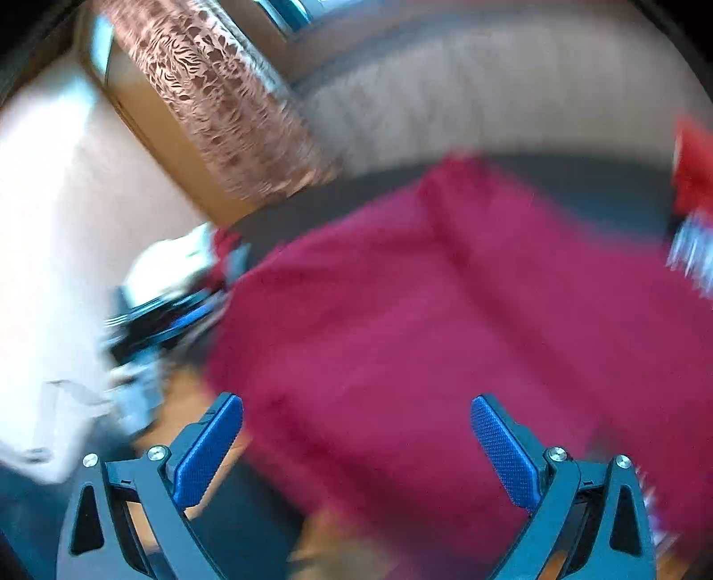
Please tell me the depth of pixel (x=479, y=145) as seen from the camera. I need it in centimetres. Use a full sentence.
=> The photo places pixel (x=479, y=145) at a depth of 53.6 centimeters.
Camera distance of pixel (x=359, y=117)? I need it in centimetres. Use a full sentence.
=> Measured from the camera, pixel (x=359, y=117) is 61.9 centimeters away.
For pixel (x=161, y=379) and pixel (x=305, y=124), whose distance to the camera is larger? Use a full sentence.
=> Given pixel (x=161, y=379) and pixel (x=305, y=124), the farther one from the lens is pixel (x=305, y=124).
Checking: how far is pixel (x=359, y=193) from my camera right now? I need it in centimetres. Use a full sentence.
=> Pixel (x=359, y=193) appears at a camera distance of 48.6 centimeters.
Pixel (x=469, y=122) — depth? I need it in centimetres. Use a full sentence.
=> In this image, the depth of pixel (x=469, y=122) is roughly 49.9 centimeters.
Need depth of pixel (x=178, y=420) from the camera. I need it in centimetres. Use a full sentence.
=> Pixel (x=178, y=420) lies at roughly 26.0 centimeters from the camera.
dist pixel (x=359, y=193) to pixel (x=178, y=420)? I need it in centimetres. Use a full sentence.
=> Taking depth into account, pixel (x=359, y=193) and pixel (x=178, y=420) are 47.3 centimeters apart.
